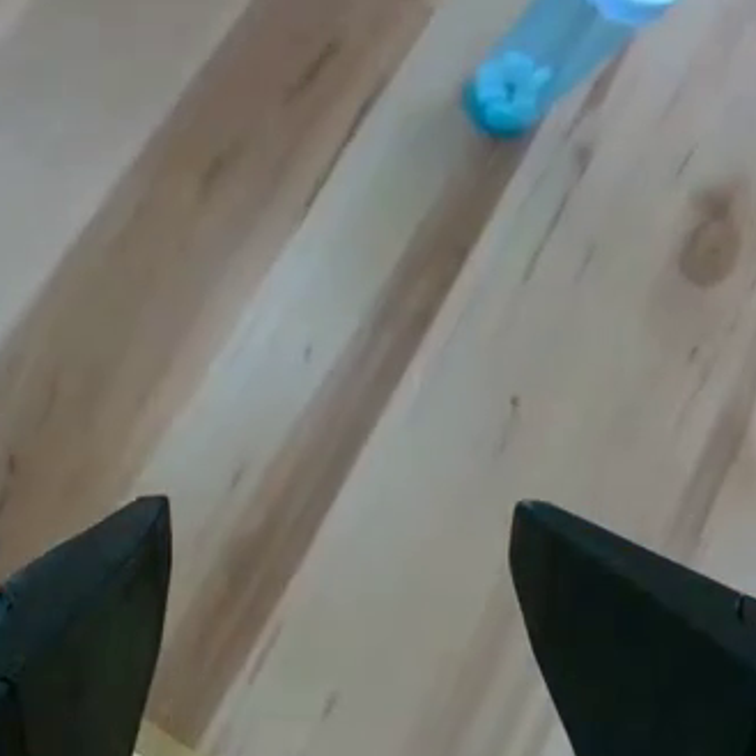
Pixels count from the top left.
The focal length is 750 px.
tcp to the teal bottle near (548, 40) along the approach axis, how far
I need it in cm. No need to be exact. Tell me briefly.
Roughly 10cm.
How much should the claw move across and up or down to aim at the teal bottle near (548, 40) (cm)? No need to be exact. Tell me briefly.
About 5cm to the right and 8cm up.
